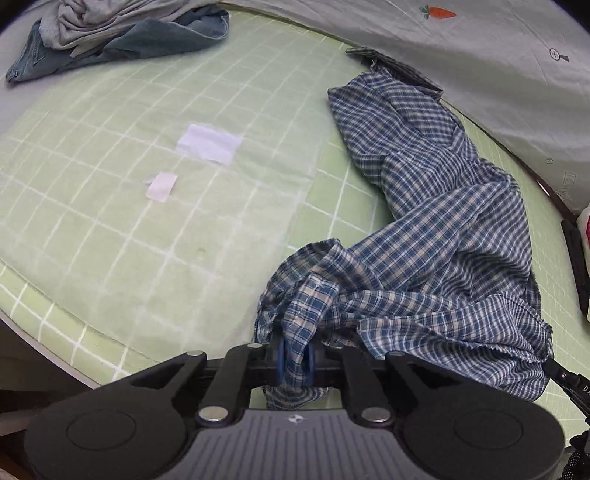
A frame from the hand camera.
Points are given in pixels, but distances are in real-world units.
- Straight-line distance, the point at 397,328 to the point at 94,268? Round it.
- About 22 centimetres.
- I need to know: is the point at 397,328 over 8 centimetres from the camera?
- Yes.
- What's the camera's distance to the point at 111,254? Round it.
- About 18 centimetres.
- Depth reading at the point at 462,161? Round it.
- About 26 centimetres.
- Pick the nearer of the point at 245,331 and the point at 274,177.
- The point at 245,331.
- How far off is the point at 94,268 from whoever took this picture? Round it.
- About 17 centimetres.
- Distance, the point at 274,177 to the point at 111,254? Round it.
- About 16 centimetres.
- What's the spatial distance between the point at 245,331 and the point at 475,362? Round it.
- About 18 centimetres.
